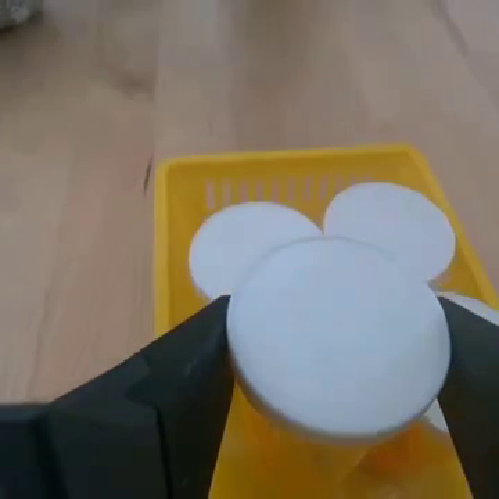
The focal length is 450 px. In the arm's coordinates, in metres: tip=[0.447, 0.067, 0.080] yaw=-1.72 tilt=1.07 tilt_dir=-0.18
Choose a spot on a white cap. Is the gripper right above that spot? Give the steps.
White cap: at (338, 327)
Spot straight below the gripper: (330, 323)
Error right in the picture ≈ -0.002 m
Error up in the picture ≈ -0.013 m
Picture right, in the arm's axes = (cos(yaw), sin(yaw)) = (cos(-1.72), sin(-1.72)) = (-0.149, -0.989)
Picture up, in the arm's axes = (-sin(yaw), cos(yaw)) = (0.989, -0.149)
Move = error right × picture right + error up × picture up = -0.002 × (-0.149, -0.989) + (-0.013) × (0.989, -0.149) = (-0.013, 0.004) m
Goal = tip + move = (0.447, 0.067) + (-0.013, 0.004) = (0.434, 0.071) m
Distance to move = √((-0.013)² + 0.004²) = 0.014 m
Lined up (within 0.02 m)? 0.014 < 0.02, so yes
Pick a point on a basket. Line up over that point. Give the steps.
Basket: at (295, 179)
Spot straight below the gripper: (330, 323)
Error right in the picture ≈ -0.005 m
Error up in the picture ≈ 0.090 m
Picture right, in the arm's axes = (cos(yaw), sin(yaw)) = (cos(-1.72), sin(-1.72)) = (-0.149, -0.989)
Picture up, in the arm's axes = (-sin(yaw), cos(yaw)) = (0.989, -0.149)
Move = error right × picture right + error up × picture up = -0.005 × (-0.149, -0.989) + 0.090 × (0.989, -0.149) = (0.090, -0.008) m
Goal = tip + move = (0.447, 0.067) + (0.090, -0.008) = (0.537, 0.059) m
Distance to move = √(0.090² + (-0.008)²) = 0.090 m
Lined up to begin with (within 0.02 m)? 0.090 ≥ 0.02, so no
